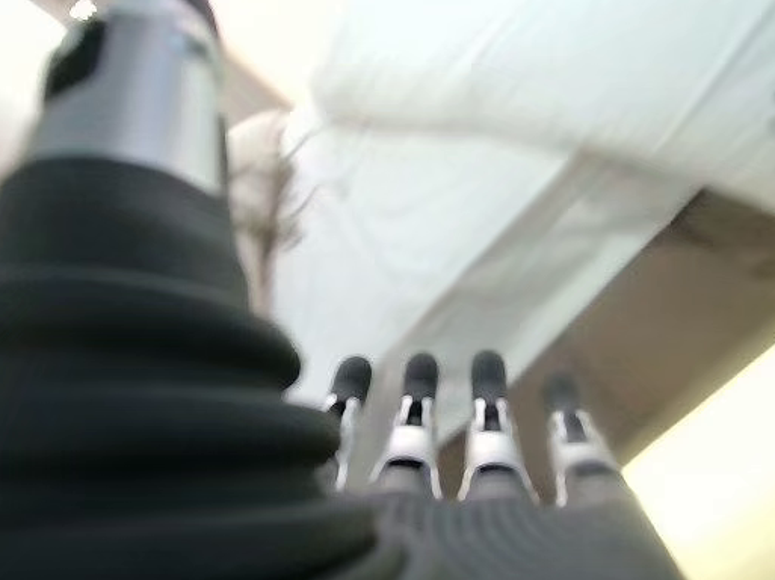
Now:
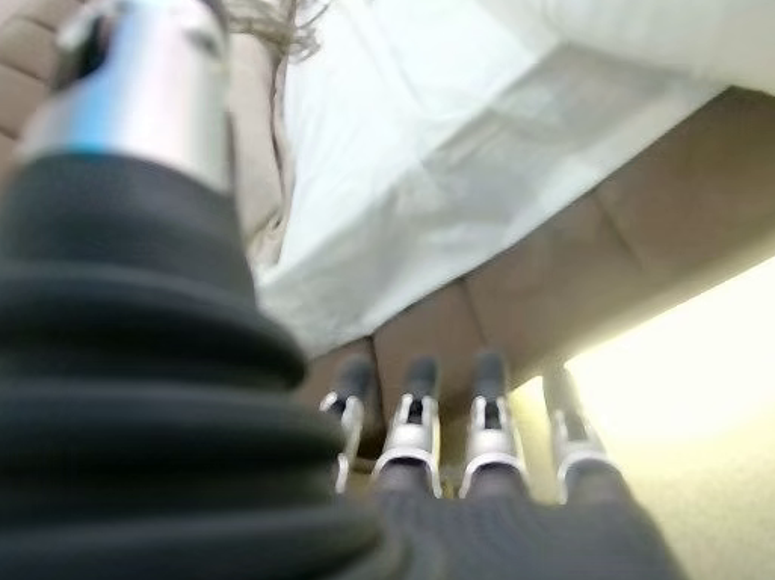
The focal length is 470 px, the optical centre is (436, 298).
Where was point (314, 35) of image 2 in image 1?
[296, 227]
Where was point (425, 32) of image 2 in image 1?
[394, 220]
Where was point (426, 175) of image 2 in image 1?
[412, 338]
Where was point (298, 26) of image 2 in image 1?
[280, 222]
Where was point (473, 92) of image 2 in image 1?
[443, 266]
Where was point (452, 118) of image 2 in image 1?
[428, 289]
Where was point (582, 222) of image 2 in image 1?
[558, 360]
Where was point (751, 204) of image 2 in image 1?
[698, 330]
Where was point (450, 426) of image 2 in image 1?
out of view
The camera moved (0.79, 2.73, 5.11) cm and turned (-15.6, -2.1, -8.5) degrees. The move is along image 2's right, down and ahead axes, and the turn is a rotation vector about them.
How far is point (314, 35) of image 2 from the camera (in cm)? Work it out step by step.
In image 1: (296, 227)
Lens distortion: too large to triangulate
Estimated depth ≈ 91.0 cm
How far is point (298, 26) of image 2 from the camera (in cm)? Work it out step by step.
In image 1: (280, 222)
Lens distortion: too large to triangulate
Estimated depth ≈ 97.2 cm
